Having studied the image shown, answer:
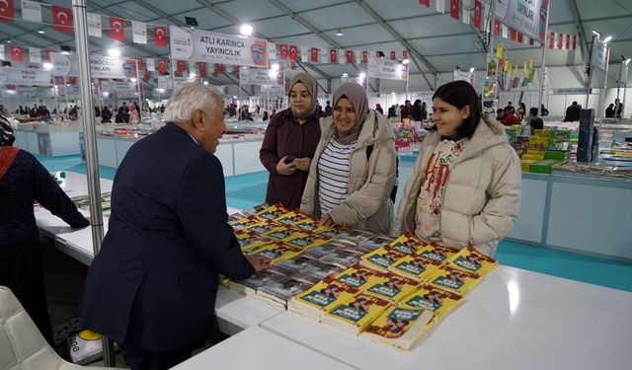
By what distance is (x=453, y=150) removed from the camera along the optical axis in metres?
2.01

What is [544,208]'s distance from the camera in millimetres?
4398

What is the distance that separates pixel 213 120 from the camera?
4.80 feet

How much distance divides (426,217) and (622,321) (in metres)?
0.87

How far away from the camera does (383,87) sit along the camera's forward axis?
27.3 m

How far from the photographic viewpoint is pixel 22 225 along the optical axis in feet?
6.91

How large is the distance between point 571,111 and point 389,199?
454 inches

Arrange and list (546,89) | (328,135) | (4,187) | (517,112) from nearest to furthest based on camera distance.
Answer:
(4,187), (328,135), (517,112), (546,89)

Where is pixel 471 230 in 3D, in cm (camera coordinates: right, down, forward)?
(69, 20, 187)

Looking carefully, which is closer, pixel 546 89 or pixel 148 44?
pixel 546 89

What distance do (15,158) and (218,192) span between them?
4.22ft

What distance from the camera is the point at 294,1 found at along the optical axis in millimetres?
16719

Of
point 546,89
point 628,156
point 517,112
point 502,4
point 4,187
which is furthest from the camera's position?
point 546,89

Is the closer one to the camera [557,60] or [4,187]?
[4,187]

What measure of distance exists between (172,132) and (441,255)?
1.19 meters

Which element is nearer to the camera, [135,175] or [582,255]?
[135,175]

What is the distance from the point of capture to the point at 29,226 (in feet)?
7.03

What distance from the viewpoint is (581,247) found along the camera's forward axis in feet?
13.9

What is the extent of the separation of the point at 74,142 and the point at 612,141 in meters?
12.9

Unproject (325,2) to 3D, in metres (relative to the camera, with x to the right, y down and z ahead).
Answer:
(0.36, -7.03, 16.28)

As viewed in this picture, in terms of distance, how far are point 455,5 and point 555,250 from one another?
5721mm

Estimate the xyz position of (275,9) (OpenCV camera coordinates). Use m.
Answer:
(-1.70, -7.30, 17.58)

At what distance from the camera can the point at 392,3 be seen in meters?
15.5
